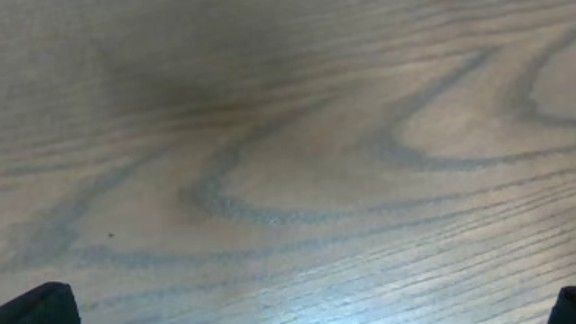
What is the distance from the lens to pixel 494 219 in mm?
311

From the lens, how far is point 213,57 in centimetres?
32.1

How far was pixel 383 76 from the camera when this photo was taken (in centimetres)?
32.3

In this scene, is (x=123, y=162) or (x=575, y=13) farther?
(x=575, y=13)

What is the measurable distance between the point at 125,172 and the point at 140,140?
0.02 metres

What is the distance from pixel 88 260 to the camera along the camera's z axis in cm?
29.9

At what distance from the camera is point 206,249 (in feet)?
0.99

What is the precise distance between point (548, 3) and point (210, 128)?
24.3cm

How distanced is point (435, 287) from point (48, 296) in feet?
0.83

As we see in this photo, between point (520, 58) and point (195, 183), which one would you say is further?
point (520, 58)

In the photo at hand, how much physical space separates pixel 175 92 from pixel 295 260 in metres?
0.12

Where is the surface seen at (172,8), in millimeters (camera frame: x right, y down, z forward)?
(-74, -98, 325)

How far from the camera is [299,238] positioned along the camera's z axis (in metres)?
0.30

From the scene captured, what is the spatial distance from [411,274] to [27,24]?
281 mm

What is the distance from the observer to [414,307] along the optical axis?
0.30 meters

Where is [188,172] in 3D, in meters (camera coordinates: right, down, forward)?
(-0.059, 0.006, 0.309)

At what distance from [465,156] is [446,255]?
0.205ft

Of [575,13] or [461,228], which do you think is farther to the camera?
[575,13]

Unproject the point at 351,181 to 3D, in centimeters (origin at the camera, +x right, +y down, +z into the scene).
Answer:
(3.9, 1.2, 31.1)

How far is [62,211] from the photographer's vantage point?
302mm

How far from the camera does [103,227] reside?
0.30 meters
